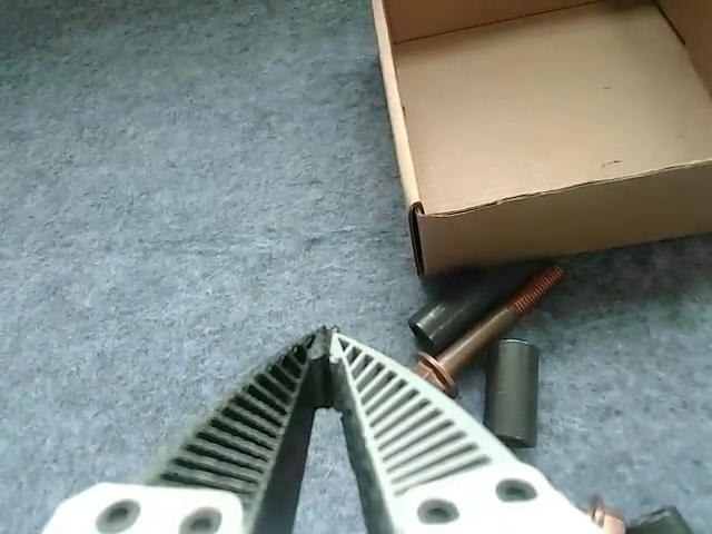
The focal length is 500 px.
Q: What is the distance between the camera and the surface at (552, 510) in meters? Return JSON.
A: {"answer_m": 0.072}
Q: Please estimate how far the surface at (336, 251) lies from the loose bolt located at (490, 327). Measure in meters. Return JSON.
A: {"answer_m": 0.077}
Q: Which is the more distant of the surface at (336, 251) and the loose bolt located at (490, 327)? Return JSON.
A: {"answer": "surface at (336, 251)"}
